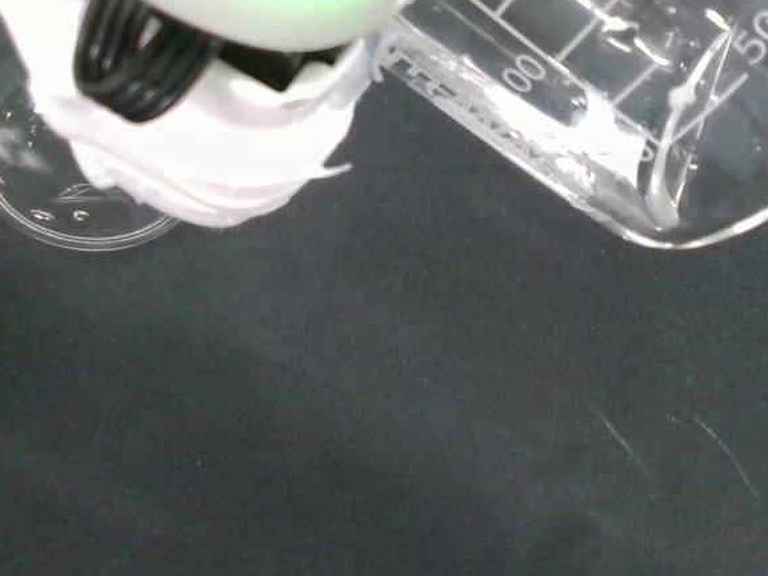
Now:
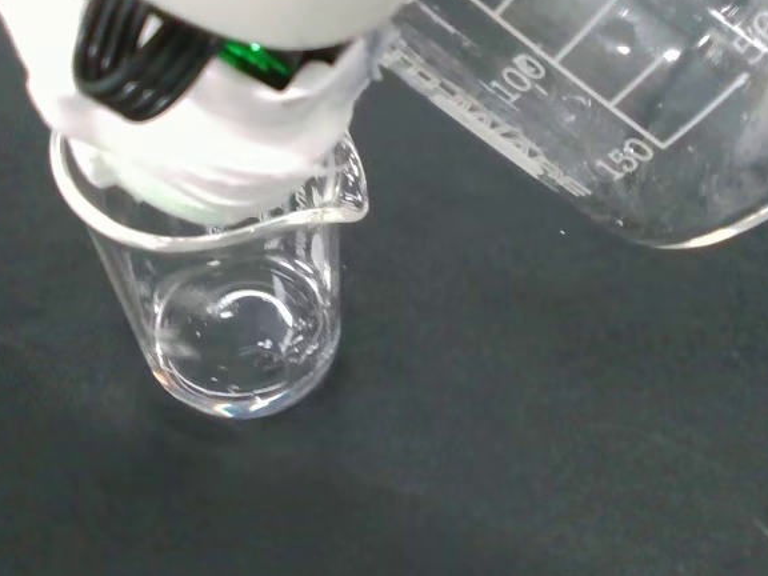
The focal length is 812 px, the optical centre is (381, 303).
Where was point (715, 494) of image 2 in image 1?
[570, 386]
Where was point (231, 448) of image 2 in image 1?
[70, 284]
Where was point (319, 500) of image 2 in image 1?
[174, 355]
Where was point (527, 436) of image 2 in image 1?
[403, 310]
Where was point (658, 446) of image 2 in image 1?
[525, 334]
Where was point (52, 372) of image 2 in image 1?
out of view
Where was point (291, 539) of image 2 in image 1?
[138, 395]
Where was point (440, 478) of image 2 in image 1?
[310, 344]
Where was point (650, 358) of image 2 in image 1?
[528, 244]
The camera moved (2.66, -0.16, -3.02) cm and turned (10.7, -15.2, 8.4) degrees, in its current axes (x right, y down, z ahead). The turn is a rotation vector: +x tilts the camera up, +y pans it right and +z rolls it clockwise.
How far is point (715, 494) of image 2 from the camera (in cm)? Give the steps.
In image 1: (570, 386)
Lens distortion: small
With the camera's turn undone = (570, 386) rotated by (-10.7, 15.2, -8.4) degrees = (855, 512)
Disparity in x = 855 - 715 = 140 px
Pixels from centre = 855 - 381 = 474 px
Depth = (focal length * move right - pixels from centre * move ahead) / disparity = (812 * 2.66 - 474 * (-3.02)) / 140 = (2159.92 - (-1431.48)) / 140 = 3591.4 / 140 = 25.7 cm
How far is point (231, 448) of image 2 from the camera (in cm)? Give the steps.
In image 1: (70, 284)
Lens distortion: small
With the camera's turn undone = (70, 284) rotated by (-10.7, 15.2, -8.4) degrees = (307, 462)
Disparity in x = 307 - 231 = 76 px
Pixels from centre = 307 - 381 = -74 px
Depth = (focal length * move right - pixels from centre * move ahead) / disparity = (812 * 2.66 - (-74) * (-3.02)) / 76 = (2159.92 - 223.48) / 76 = 1936.44 / 76 = 25.5 cm
